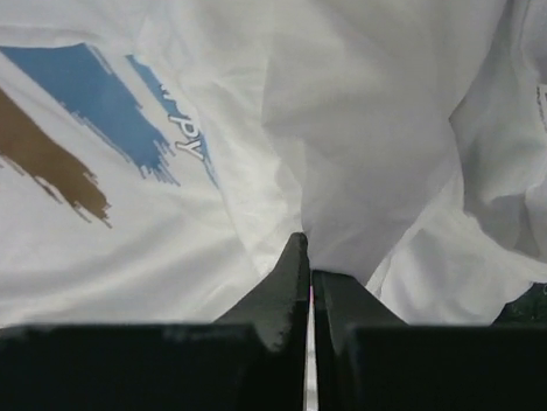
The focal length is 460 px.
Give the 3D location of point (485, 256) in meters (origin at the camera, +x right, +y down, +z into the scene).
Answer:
(0.104, 0.025, 0.216)

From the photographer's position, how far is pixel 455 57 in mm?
141

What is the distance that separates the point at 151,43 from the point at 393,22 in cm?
8.4

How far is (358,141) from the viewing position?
0.14 meters

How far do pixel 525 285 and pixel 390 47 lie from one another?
0.16 metres

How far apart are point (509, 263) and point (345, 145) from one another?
113 mm

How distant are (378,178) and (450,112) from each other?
0.136ft

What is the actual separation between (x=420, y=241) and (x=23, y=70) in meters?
0.19

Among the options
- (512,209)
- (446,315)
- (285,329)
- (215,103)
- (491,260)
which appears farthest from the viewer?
(446,315)

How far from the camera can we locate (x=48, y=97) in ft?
0.67

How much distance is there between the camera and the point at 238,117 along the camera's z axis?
16.6 centimetres

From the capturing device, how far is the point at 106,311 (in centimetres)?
32.0

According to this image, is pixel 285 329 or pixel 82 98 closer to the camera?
pixel 285 329

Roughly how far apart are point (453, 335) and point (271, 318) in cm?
5.1

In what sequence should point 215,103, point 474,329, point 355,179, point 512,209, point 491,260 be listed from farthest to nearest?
point 491,260 → point 512,209 → point 215,103 → point 355,179 → point 474,329

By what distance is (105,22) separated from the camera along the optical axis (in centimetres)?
16.8

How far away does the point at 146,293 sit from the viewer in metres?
0.30

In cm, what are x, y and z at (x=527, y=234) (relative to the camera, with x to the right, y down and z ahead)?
(11.5, 1.3, 19.7)

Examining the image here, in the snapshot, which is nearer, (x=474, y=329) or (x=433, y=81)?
(x=474, y=329)

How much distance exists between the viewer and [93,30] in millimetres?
172

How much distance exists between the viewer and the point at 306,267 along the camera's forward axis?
0.11 m

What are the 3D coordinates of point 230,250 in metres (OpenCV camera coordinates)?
(-0.023, 0.024, 0.256)
